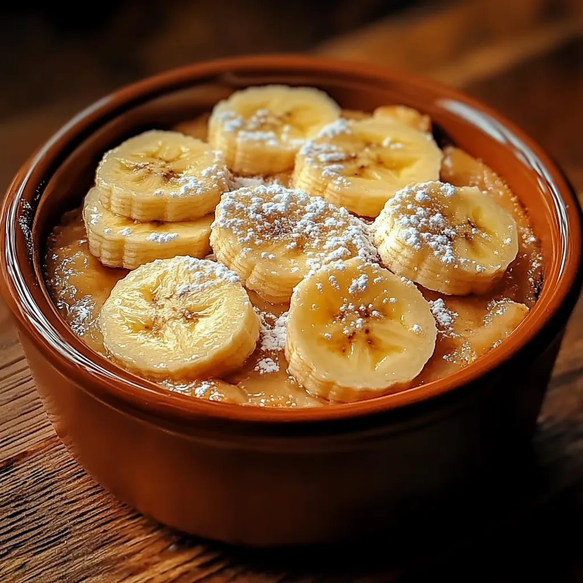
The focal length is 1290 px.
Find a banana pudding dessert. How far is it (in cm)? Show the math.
Pixel: (292, 253)
Edge pixels: (48, 257), (537, 253)
Span in pixels = sqrt((537 - 48)^2 + (257 - 253)^2) = 489 px
Actual span: about 10.4 cm
Depth = focal length * actual span / span in pixels = 1290 * 10.4 / 489 = 27.4 cm
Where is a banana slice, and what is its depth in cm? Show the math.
Pixel: (283, 238)
Edge pixels: (210, 237), (368, 239)
Span in pixels = sqrt((368 - 210)^2 + (239 - 237)^2) = 158 px
Actual span: about 3.3 cm
Depth = focal length * actual span / span in pixels = 1290 * 3.3 / 158 = 26.9 cm
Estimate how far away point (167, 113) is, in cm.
32.2
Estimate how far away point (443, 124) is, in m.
0.318
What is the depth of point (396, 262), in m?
0.272
